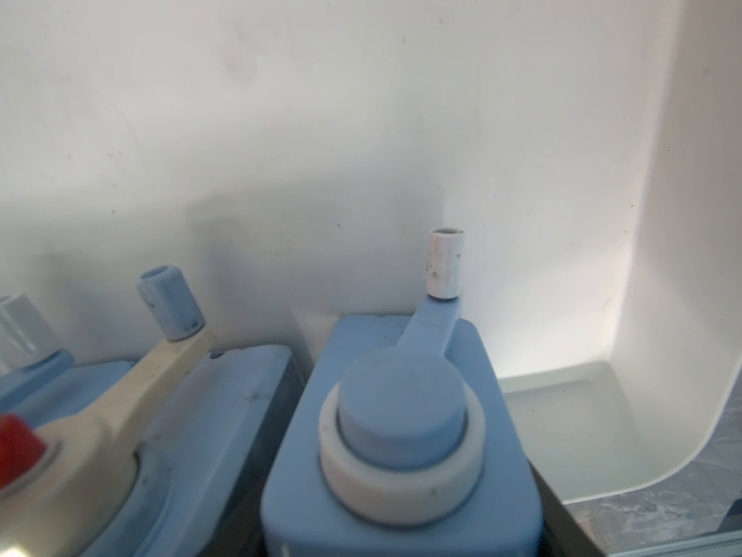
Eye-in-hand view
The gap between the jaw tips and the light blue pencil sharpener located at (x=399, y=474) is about 4.3 centimeters.
